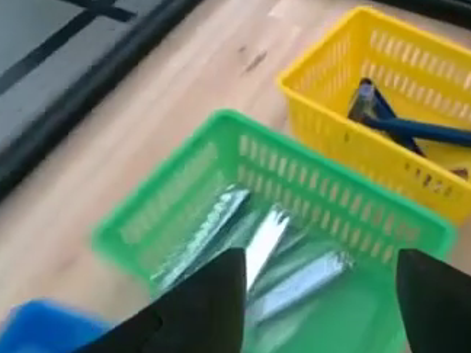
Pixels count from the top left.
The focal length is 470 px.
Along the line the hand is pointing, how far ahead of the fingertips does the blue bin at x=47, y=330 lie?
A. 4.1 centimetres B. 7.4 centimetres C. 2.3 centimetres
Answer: B
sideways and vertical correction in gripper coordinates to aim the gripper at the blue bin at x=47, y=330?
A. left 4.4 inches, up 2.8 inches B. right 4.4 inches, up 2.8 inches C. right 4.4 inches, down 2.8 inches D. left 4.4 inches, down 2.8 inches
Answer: D
